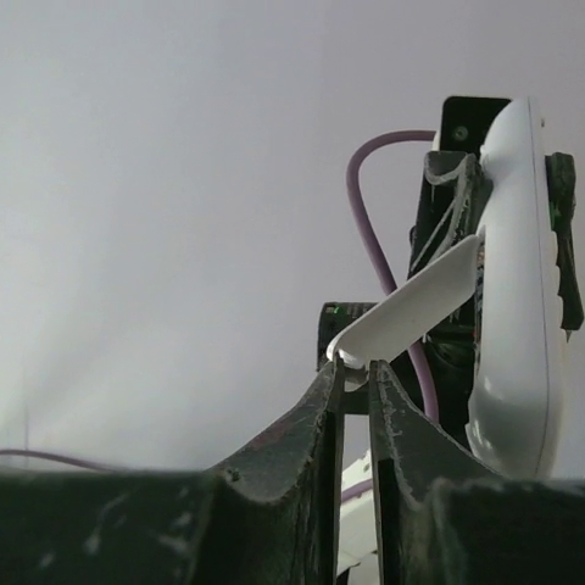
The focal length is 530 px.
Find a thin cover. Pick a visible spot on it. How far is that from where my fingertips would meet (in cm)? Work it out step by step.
Where the fingertips would meet: pixel (357, 369), depth ~ 14.9 cm
Thin cover: pixel (410, 305), depth ~ 19.7 cm
Forward = object depth - fingertip depth = 19.7 - 14.9 = 4.8 cm
Right of the fingertips ~ 1.8 cm
Down from the fingertips ~ -1.7 cm
Distance = sqrt(forward**2 + right**2 + down**2) = sqrt(4.8**2 + 1.8**2 + (-1.7)**2) = 5.4 cm
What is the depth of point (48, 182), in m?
0.689
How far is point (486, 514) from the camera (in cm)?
3.6
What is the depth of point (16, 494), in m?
0.033
